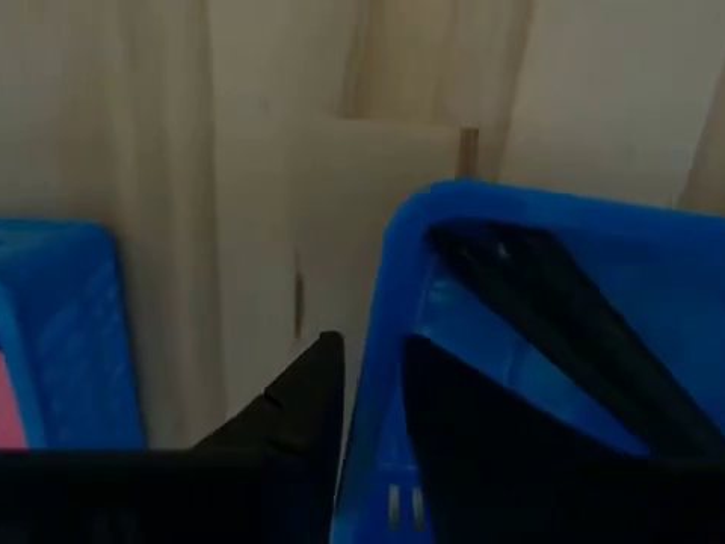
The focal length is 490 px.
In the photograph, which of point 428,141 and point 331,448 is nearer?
point 331,448

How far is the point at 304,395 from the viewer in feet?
0.243

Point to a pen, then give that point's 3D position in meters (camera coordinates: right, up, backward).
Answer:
(591, 324), at (0.055, -0.013, -0.121)

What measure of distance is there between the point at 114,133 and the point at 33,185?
0.027 meters

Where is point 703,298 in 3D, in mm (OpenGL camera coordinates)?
(85, -7, -125)

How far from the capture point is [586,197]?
12.0cm

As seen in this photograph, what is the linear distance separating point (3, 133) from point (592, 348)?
0.509ft

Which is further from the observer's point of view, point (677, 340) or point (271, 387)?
point (677, 340)

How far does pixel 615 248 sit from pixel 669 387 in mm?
39

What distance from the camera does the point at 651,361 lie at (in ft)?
0.413

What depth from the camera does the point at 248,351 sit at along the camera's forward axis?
13.9cm

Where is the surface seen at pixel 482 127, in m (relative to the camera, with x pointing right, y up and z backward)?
(0.028, 0.033, -0.115)

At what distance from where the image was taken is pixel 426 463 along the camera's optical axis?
8.8cm

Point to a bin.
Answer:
(485, 213)

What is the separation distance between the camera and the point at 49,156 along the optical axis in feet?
0.389

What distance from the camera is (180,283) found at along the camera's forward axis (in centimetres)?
13.1

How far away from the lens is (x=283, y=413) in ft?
0.223

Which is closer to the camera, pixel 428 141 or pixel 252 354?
pixel 428 141

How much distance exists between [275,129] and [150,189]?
0.036 meters
